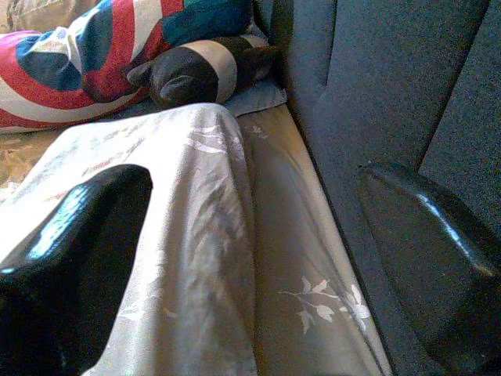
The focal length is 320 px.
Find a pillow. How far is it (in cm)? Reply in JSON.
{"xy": [200, 70], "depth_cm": 60.9}
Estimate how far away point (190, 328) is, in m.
0.26
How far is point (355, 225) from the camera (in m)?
0.41
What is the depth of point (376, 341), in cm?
36.8
